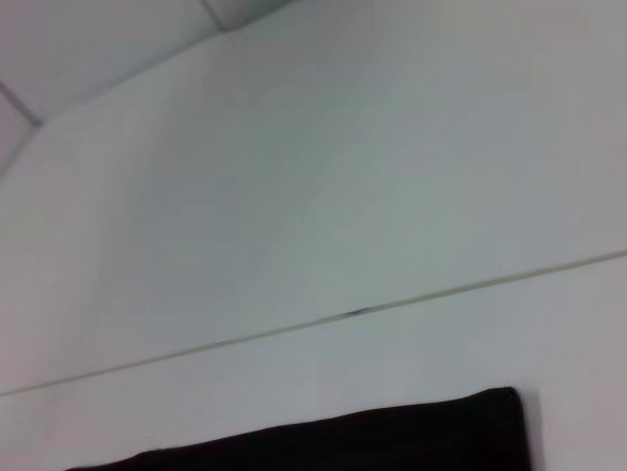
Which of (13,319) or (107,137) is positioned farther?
(107,137)

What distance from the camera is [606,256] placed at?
13.61 inches

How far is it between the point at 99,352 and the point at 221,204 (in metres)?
0.168

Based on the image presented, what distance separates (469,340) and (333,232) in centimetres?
15.9

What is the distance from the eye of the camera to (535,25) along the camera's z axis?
0.532m

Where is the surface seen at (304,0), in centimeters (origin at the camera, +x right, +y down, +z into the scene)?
(-1.1, -31.1, 85.9)

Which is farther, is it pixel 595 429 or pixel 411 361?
pixel 411 361

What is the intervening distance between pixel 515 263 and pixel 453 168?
4.36 inches

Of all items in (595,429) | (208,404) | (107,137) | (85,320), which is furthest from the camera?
(107,137)

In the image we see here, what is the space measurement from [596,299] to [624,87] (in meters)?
0.173

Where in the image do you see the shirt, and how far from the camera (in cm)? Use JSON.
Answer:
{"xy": [349, 448], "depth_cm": 34.4}

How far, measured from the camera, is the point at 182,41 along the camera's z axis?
0.956 meters

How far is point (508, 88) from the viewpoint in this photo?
0.493 meters

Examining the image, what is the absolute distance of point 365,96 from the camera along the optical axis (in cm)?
60.1

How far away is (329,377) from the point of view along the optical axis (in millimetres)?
389

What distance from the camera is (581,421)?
293mm

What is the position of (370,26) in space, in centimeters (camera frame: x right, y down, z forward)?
(6.1, -22.6, 69.9)

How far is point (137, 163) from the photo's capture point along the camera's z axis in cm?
78.0
